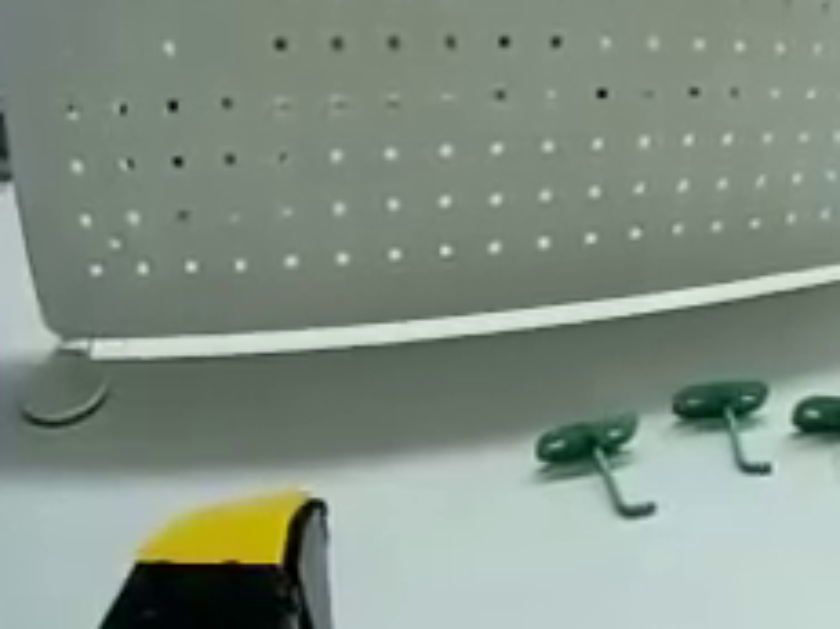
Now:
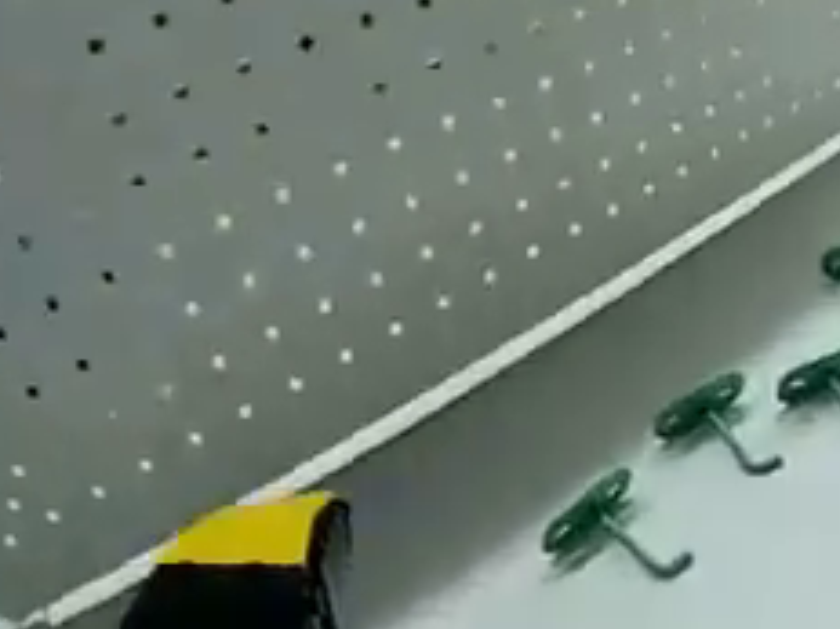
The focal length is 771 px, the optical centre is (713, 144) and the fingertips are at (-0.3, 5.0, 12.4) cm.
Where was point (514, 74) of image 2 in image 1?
[669, 77]
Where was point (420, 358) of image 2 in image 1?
[504, 281]
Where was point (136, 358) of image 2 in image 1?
[273, 174]
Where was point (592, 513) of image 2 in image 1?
[587, 444]
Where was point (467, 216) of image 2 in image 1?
[590, 179]
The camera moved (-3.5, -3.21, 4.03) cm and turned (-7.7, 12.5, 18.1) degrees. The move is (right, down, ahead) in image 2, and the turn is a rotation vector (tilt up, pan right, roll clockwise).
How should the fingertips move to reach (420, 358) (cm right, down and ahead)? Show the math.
Match in image 1: (504, 281)
Lens distortion: too large to triangulate
Estimated depth ≈ 31.9 cm
Right of the camera ≈ -13.2 cm
Down from the camera ≈ 9.6 cm
Offset = (right, down, depth) - fingertips = (-13.2, 9.6, 31.9) - (-0.3, 5.0, 12.4) = (-12.9, 4.6, 19.5) cm
If I closed now, would that point be between the fingertips? no
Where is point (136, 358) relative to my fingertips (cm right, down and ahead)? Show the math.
Match in image 1: (273, 174)
Lens distortion: too large to triangulate
Estimated depth ≈ 21.9 cm
Right of the camera ≈ -21.5 cm
Down from the camera ≈ 8.0 cm
Offset = (right, down, depth) - fingertips = (-21.5, 8.0, 21.9) - (-0.3, 5.0, 12.4) = (-21.2, 3.0, 9.5) cm
If I closed now, would that point be between the fingertips? no
